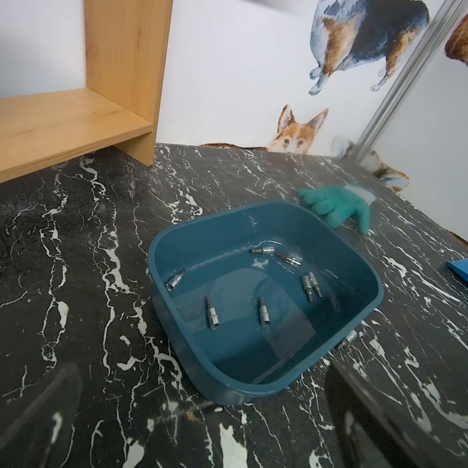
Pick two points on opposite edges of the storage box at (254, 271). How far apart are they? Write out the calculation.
Actual size ≈ 17.1 cm
Opposite edges: (223, 211), (306, 370)
Size in the image = sqrt((306 - 223)^2 + (370 - 211)^2) = 179 px
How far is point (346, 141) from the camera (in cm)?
77.1
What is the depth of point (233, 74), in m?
0.53
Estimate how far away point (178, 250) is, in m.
0.29
